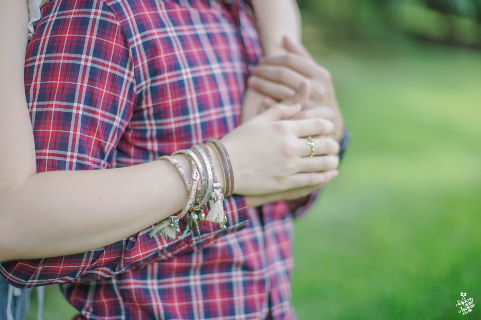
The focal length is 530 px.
The true width of the beaded bracelet at 172,220 is 5.6 cm.
The range from the camera to the leather bracelet at 209,175 is 51.0 cm.
The longest side of the tassel charm at 216,208 is approximately 3.2 cm.
As the crow flies, the tan leather bracelet at 224,165 to the tassel charm at 216,208 is 4.3 cm.
